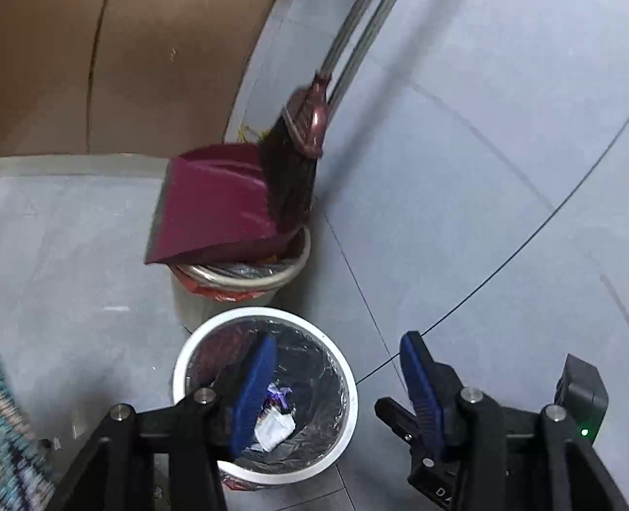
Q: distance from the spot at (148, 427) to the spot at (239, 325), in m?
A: The distance is about 0.361 m.
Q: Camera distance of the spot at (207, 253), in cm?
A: 40.5 cm or so.
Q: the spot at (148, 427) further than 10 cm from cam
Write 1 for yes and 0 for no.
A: 0
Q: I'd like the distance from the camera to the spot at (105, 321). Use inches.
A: It's about 21.8 in away.
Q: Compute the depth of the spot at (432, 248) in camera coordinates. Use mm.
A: The depth is 358 mm.
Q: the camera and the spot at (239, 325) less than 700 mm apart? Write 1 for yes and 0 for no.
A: 1
